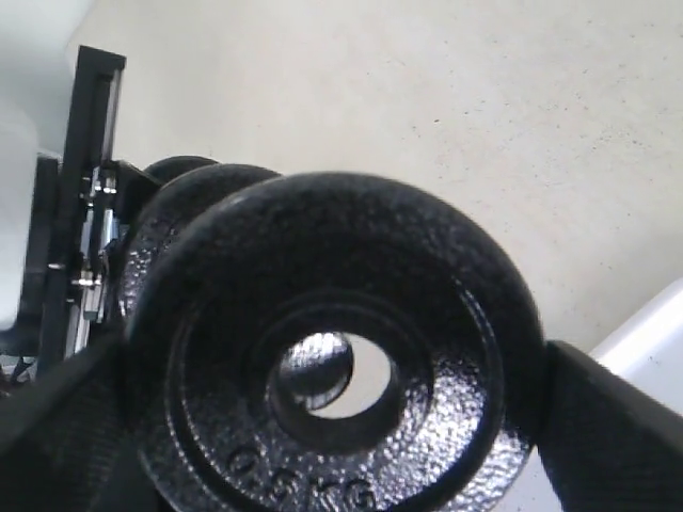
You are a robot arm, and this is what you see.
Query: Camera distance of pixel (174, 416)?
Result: 93 mm
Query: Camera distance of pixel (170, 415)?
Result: 93 mm
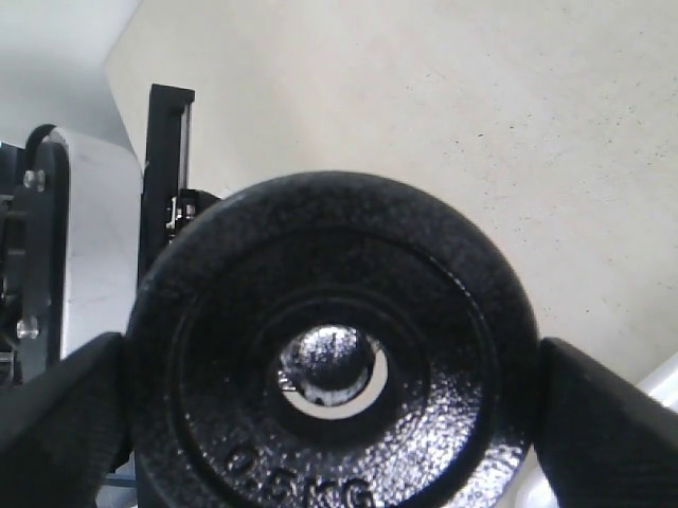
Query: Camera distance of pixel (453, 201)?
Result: 380 mm
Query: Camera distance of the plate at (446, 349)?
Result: 94 mm
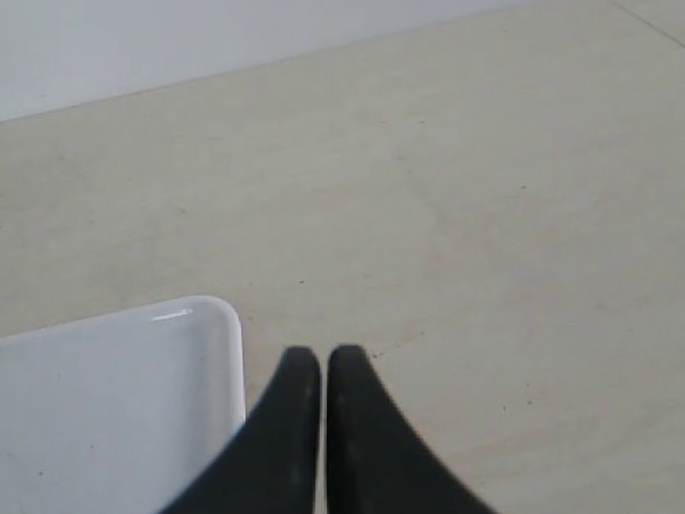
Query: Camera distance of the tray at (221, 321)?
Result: 386 mm
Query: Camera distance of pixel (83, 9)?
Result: 584 mm
